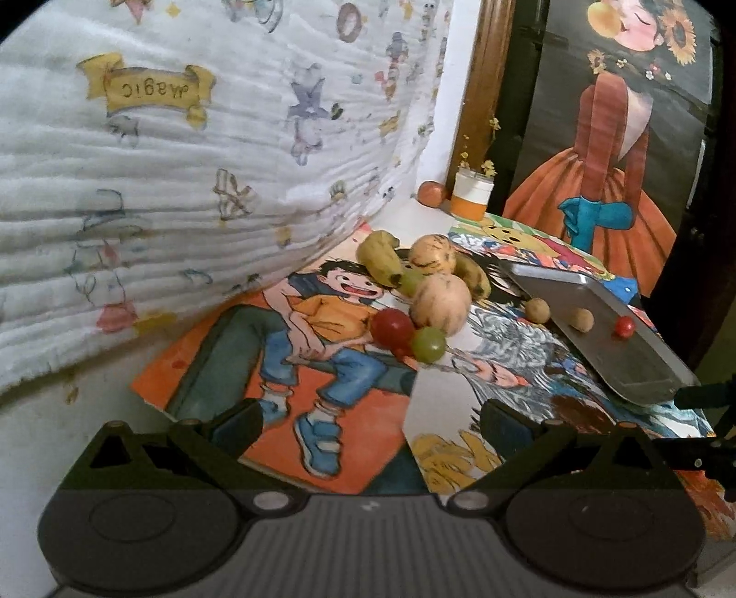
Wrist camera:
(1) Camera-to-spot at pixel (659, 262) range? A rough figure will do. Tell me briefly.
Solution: Somewhere near 79 cm.
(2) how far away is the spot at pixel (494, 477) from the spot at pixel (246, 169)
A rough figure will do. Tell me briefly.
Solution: My estimate is 19 cm.
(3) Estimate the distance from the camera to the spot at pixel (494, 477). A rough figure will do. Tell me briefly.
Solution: 7 cm.
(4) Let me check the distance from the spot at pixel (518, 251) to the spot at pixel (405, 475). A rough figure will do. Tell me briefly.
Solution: Around 48 cm, point to point.
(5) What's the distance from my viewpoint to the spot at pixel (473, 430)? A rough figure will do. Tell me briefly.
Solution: Roughly 19 cm.
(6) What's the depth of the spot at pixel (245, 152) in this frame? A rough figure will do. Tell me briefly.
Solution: Maybe 16 cm.
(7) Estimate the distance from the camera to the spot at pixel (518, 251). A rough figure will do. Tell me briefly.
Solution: The spot at pixel (518, 251) sits about 53 cm away.
